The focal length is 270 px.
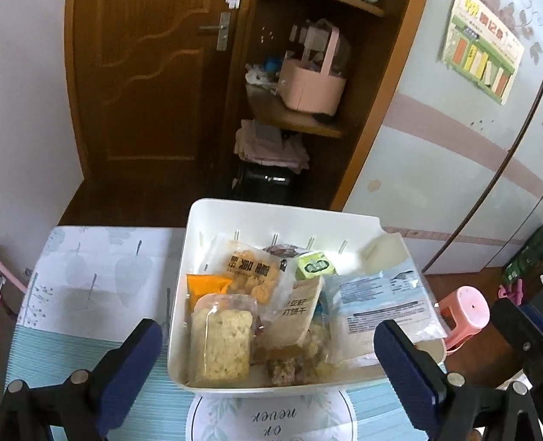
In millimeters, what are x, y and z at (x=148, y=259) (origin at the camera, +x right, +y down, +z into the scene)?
(-184, 55, 362)

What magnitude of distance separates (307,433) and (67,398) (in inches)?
11.25

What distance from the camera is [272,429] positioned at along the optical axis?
227mm

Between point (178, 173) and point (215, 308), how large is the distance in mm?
1346

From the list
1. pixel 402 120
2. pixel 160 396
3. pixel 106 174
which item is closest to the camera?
pixel 160 396

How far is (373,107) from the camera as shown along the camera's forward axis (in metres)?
0.643

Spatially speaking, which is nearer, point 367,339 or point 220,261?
point 367,339

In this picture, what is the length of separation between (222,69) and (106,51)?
59.5 centimetres

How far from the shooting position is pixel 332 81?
742 mm

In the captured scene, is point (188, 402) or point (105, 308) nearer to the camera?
point (188, 402)

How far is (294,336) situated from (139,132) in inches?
53.30

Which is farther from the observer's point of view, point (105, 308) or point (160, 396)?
point (105, 308)

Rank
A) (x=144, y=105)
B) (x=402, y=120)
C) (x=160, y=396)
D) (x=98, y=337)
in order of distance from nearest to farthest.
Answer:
(x=160, y=396), (x=98, y=337), (x=402, y=120), (x=144, y=105)

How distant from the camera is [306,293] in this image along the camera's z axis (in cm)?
32.2

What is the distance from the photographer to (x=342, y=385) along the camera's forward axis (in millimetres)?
205

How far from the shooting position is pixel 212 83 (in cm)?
113.2

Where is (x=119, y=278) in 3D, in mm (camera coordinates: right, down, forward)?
(-219, 78, 328)

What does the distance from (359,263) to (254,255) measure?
7.88 inches

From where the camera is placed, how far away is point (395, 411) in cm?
25.7

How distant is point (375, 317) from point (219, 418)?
0.217m

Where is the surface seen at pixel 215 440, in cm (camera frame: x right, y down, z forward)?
(-6.0, 23.5, 20.6)

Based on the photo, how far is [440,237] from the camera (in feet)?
3.775

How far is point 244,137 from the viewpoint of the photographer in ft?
3.629
